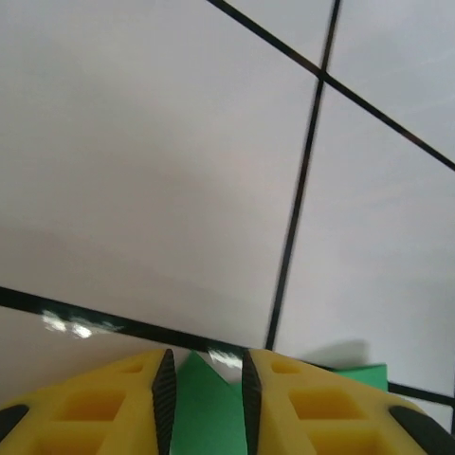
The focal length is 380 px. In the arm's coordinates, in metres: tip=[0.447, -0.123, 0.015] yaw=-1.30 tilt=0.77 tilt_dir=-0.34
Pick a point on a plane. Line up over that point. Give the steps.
Plane: at (204, 411)
Where the gripper would land: (194, 361)
Offset right in the image: about 0.003 m
Offset up in the image: about -0.013 m
Image right, in the arm's axes = (cos(yaw), sin(yaw)) = (cos(-1.30), sin(-1.30)) = (0.267, -0.964)
Image up, in the arm's axes = (-sin(yaw), cos(yaw)) = (0.964, 0.267)
Move = offset right * image right + offset up * image up = 0.003 * (0.267, -0.964) + (-0.013) * (0.964, 0.267) = (-0.012, -0.006) m
Target = tip + move = (0.447, -0.123) + (-0.012, -0.006) = (0.435, -0.129) m
Length of the move = sqrt((-0.012)^2 + (-0.006)^2) = 0.013 m
Lined up to begin with (within 0.02 m)? 0.013 < 0.02, so yes
